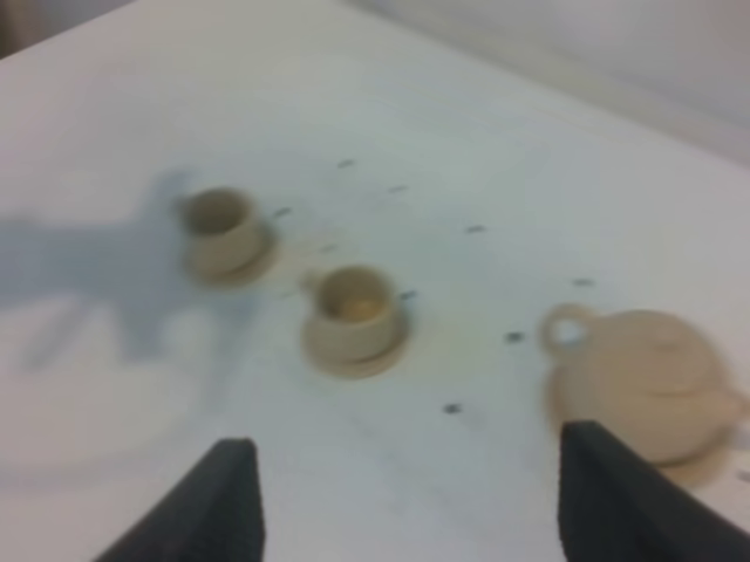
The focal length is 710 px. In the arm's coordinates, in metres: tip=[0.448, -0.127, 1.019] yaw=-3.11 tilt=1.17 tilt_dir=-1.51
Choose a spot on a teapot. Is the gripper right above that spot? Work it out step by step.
Teapot: at (650, 375)
Going straight down, the gripper lands: below the image
Error right in the image: about 0.135 m
Error up in the image: about 0.161 m
Image right, in the arm's axes = (cos(yaw), sin(yaw)) = (cos(-3.11), sin(-3.11)) = (-1.000, -0.032)
Image up, in the arm's axes = (-sin(yaw), cos(yaw)) = (0.032, -1.000)
Move = error right * image right + error up * image up = 0.135 * (-1.000, -0.032) + 0.161 * (0.032, -1.000) = (-0.130, -0.165) m
Goal = tip + move = (0.448, -0.127) + (-0.130, -0.165) = (0.318, -0.292) m
Length of the move = sqrt((-0.130)^2 + (-0.165)^2) = 0.210 m
Lined up (within 0.02 m)? 0.210 >= 0.02, so no
